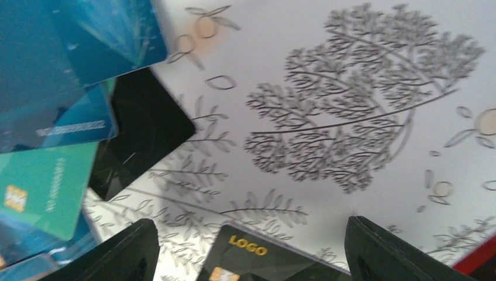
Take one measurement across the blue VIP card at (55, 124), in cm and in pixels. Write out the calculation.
True span ≈ 1.8 cm
Edge pixels: (49, 98), (60, 145)
Apparent span = sqrt((60 - 49)^2 + (145 - 98)^2) = 48 px
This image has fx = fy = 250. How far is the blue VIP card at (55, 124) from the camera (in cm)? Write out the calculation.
Depth = focal length * true span / apparent span = 250 * 1.8 / 48 = 9.4 cm
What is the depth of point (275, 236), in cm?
10.0
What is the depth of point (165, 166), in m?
0.095
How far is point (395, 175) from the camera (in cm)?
8.7
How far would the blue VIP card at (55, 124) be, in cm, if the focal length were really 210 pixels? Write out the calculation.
Depth = focal length * true span / apparent span = 210 * 1.8 / 48 = 7.9 cm
